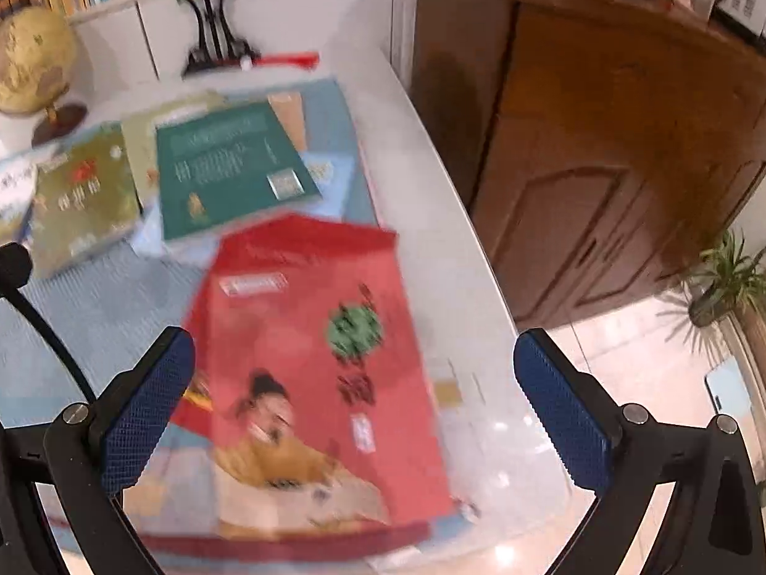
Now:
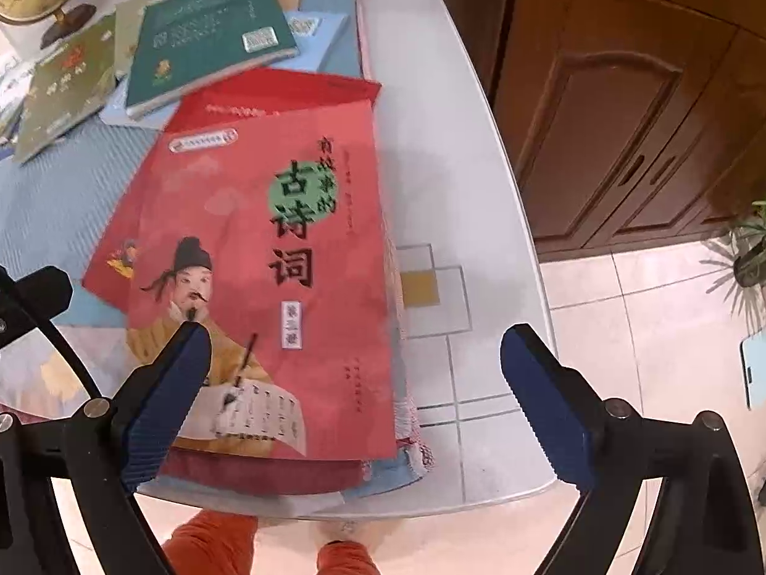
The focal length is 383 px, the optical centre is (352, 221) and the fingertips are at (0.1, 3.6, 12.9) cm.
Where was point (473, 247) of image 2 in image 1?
[481, 358]
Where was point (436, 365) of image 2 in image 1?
[469, 445]
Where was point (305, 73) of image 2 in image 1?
[333, 222]
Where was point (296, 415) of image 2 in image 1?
[376, 497]
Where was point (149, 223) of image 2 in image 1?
[217, 359]
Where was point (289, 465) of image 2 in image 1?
[375, 534]
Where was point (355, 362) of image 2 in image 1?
[414, 453]
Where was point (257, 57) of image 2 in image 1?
[287, 203]
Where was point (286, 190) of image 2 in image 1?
[339, 329]
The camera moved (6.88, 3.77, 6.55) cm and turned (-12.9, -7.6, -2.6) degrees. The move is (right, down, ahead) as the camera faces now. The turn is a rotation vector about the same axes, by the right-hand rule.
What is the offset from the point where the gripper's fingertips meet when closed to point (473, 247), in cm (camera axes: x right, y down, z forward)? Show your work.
In image 1: (481, 358)
Lens distortion: too large to triangulate
Estimated depth ≈ 23.0 cm
Right of the camera ≈ 7.5 cm
Down from the camera ≈ 1.6 cm
From the fingertips = (right, down, depth) - fingertips = (7.5, 1.6, 23.0) - (0.1, 3.6, 12.9) = (7.4, -2.0, 10.1) cm
Would the fingertips close on that exact spot? no
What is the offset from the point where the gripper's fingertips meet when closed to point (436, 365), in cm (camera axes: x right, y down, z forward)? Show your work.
In image 1: (469, 445)
Lens distortion: too large to triangulate
Estimated depth ≈ 19.9 cm
Right of the camera ≈ 4.7 cm
Down from the camera ≈ 8.0 cm
From the fingertips = (right, down, depth) - fingertips = (4.7, 8.0, 19.9) - (0.1, 3.6, 12.9) = (4.6, 4.4, 7.0) cm
Would the fingertips close on that exact spot? no
